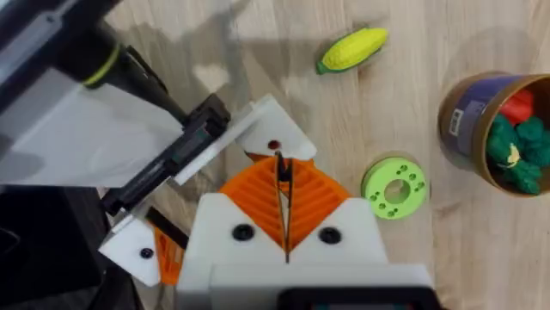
How wide is the yellow vegetable where the fingers would close on it (centimeters)?
~3.5 cm.
Give the depth of the yellow vegetable relative to the camera. Give it in centimeters.
~36.0 cm.
Figure out the length of the yellow vegetable. Give it in centimeters.
~9.0 cm.
